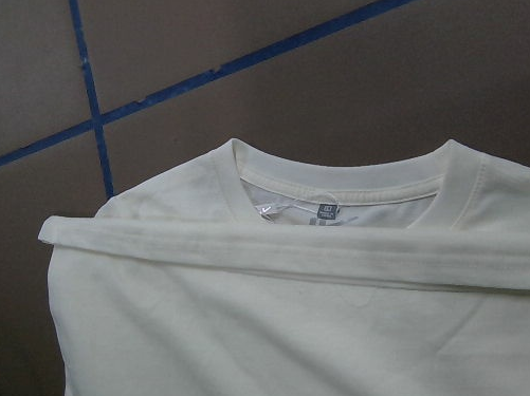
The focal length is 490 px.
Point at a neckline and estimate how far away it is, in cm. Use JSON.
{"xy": [448, 173], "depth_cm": 33.1}
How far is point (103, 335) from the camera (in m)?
0.45
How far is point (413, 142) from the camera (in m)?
0.34
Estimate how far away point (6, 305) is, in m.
0.50
